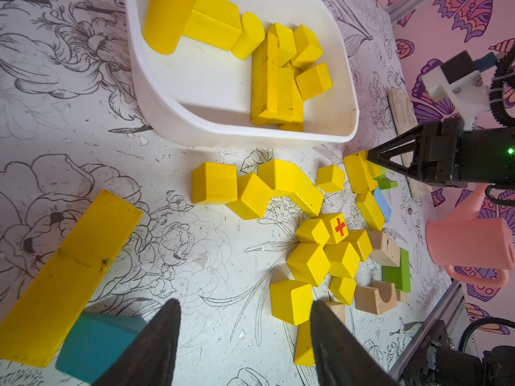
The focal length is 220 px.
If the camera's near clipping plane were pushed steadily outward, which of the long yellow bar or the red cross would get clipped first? The long yellow bar.
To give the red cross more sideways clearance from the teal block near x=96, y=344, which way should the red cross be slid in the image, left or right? Right.
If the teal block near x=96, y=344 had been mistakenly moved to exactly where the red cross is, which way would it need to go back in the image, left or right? Left.
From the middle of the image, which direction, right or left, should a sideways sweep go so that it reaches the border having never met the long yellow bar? Right.
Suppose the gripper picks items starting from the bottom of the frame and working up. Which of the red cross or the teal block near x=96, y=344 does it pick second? The red cross.
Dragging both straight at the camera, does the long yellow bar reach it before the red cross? Yes.
